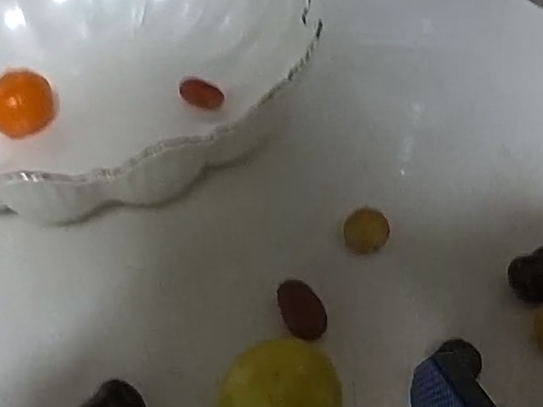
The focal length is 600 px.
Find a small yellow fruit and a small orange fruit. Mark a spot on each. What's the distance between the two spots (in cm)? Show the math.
Small yellow fruit: at (280, 394), depth ≈ 20.2 cm
Small orange fruit: at (21, 102), depth ≈ 35.7 cm
Offset in the image plane ≈ 18.7 cm
Depth offset = 35.7 - 20.2 = 15.5 cm
Distance = √(offset in the image plane² + depth offset²) = √(18.7² + 15.5²) = 24.3 cm
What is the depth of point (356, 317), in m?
0.267
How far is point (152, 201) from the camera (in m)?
0.304
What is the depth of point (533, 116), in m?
0.353
